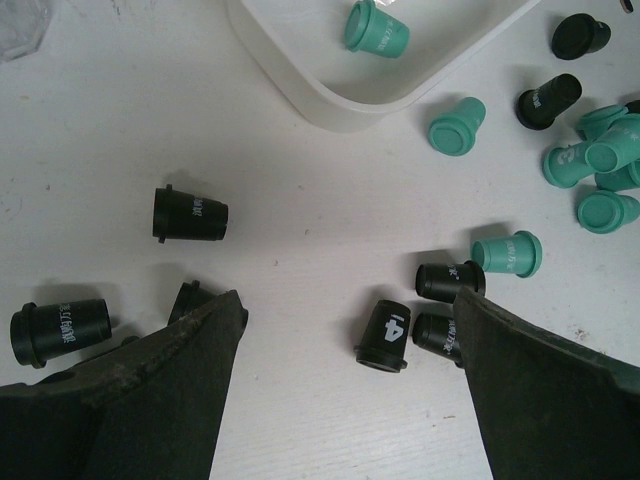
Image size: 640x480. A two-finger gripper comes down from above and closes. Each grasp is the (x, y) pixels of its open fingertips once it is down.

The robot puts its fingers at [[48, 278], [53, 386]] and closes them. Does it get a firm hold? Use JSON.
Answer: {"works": true}

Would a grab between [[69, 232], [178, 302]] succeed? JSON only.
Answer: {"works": false, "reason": "misses"}

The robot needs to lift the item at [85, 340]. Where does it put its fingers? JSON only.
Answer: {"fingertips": [[66, 283], [81, 370]]}

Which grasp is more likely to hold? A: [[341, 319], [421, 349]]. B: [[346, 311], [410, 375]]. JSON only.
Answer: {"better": "B", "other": "blocked"}

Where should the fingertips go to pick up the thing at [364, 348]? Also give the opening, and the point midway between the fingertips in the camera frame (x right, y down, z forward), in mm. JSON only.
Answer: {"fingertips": [[363, 393], [396, 276]], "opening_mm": 85, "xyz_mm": [43, 65, 278]}

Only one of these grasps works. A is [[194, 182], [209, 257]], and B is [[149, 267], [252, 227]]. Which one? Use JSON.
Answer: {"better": "A", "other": "slips"}

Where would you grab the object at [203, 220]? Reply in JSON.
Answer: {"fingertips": [[137, 238], [241, 200]]}

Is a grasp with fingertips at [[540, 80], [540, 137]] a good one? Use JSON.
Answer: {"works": true}

